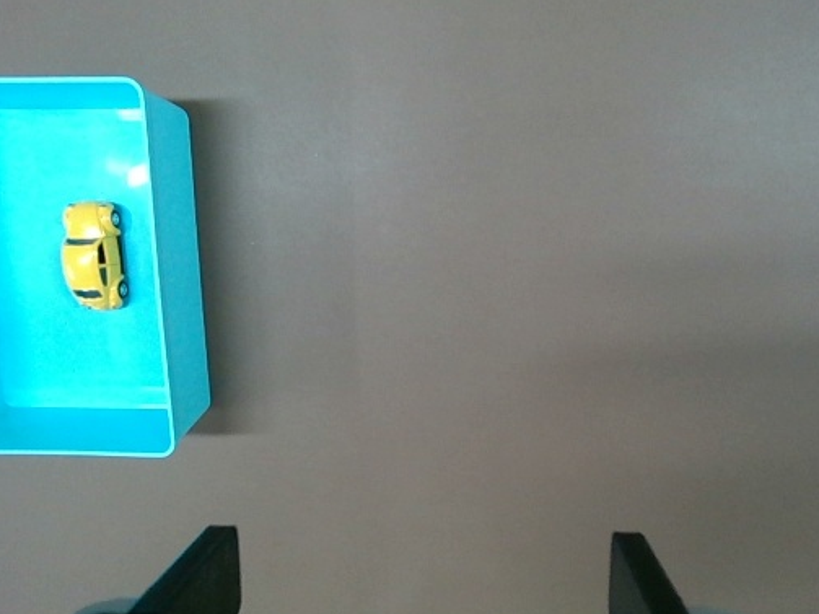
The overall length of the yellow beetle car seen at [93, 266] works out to 0.100 m.
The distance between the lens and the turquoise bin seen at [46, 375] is 0.650 m.
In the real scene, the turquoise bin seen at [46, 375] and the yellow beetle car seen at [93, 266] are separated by 0.151 m, point to point.
